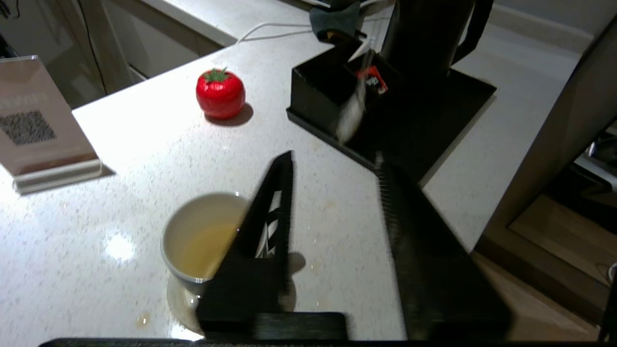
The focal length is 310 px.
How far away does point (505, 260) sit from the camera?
124.9 cm

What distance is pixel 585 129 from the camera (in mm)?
831

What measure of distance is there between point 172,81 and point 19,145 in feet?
0.853

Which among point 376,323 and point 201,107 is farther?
point 201,107

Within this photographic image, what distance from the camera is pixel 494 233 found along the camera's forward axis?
1.215 meters

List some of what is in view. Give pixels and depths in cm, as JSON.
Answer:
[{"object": "red printed sachet", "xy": [371, 79], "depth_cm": 52.5}, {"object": "kettle", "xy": [424, 33], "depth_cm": 48.0}, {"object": "black tray", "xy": [462, 91], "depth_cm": 60.2}]

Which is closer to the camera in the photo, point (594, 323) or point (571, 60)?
point (571, 60)

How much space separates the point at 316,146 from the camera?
0.486 meters

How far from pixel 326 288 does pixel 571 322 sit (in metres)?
1.339

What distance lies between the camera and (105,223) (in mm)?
374

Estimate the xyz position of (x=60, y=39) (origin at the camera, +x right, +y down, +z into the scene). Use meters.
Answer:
(-1.019, -0.551, 1.286)

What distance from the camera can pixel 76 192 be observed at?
401mm

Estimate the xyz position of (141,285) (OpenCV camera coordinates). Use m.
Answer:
(-0.177, 0.120, 0.329)

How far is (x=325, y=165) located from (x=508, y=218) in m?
1.017

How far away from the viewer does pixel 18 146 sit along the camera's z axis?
14.47 inches

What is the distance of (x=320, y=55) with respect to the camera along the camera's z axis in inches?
19.24

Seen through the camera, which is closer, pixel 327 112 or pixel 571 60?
pixel 327 112

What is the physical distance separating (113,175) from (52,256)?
121 millimetres
